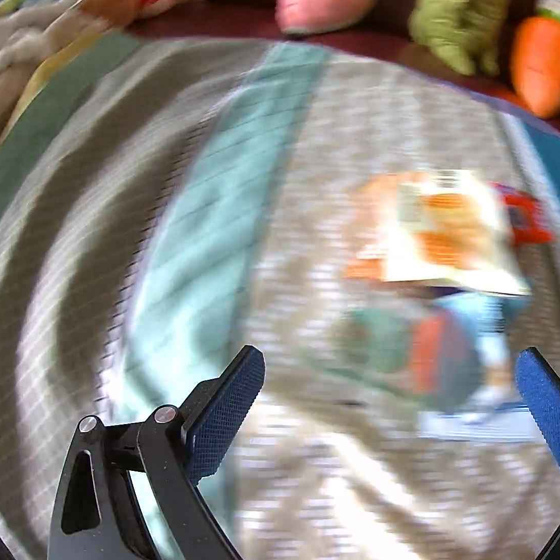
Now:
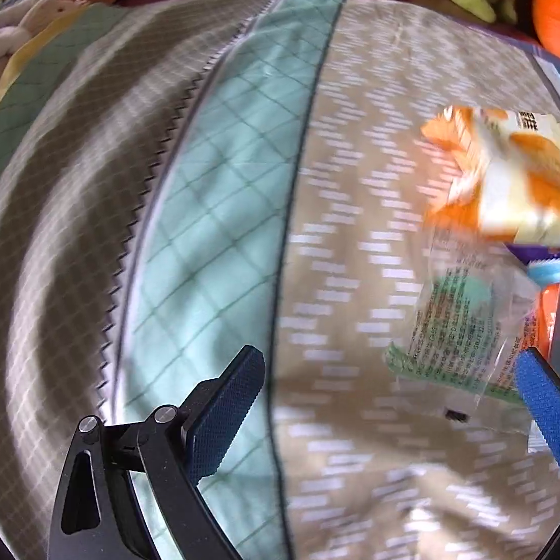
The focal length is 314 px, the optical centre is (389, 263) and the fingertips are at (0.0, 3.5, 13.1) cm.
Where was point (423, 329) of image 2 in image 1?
[344, 340]
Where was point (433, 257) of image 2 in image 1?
[362, 286]
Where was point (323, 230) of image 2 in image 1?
[280, 260]
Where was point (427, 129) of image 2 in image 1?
[371, 185]
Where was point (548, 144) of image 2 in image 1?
[464, 200]
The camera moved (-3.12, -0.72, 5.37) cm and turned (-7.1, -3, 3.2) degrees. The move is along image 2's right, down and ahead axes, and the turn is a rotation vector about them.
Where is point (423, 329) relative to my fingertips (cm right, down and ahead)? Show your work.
In image 1: (344, 340)
Lens distortion: small
Corrected for the turn = (344, 340) rotated by (7.1, 3, -3.2) degrees = (365, 301)
Disparity in x = 365 − 423 = -58 px
Pixels from centre = 365 − 389 = -24 px
Depth = (focal length × move right − pixels from centre × move ahead) ÷ disparity = (314 × (-3.12) − (-24) × 5.37) ÷ (-58) = (-979.68 − (-128.88)) ÷ (-58) = -850.8 ÷ (-58) = 14.7 cm
Right of the camera = (x − centre x) × depth ÷ focal length = (423 − 389) × 14.7 ÷ 314 = 1.6 cm
Down from the camera = (y − centre y) × depth ÷ focal length = (329 − 263) × 14.7 ÷ 314 = 3.1 cm
From the fingertips = (right, down, depth) − fingertips = (1.6, 3.1, 14.7) − (0.0, 3.5, 13.1) = (1.6, -0.4, 1.6) cm
Between the fingers? no
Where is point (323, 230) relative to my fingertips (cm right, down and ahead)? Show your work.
In image 1: (280, 260)
Lens distortion: too large to triangulate
Depth by eye ≈ 15.3 cm
Right of the camera = (x − centre x) × depth ÷ focal length = (323 − 389) × 15.3 ÷ 314 = -3.2 cm
Down from the camera = (y − centre y) × depth ÷ focal length = (230 − 263) × 15.3 ÷ 314 = -1.6 cm
From the fingertips = (right, down, depth) − fingertips = (-3.2, -1.6, 15.3) − (0.0, 3.5, 13.1) = (-3.2, -5.1, 2.2) cm
Between the fingers? no
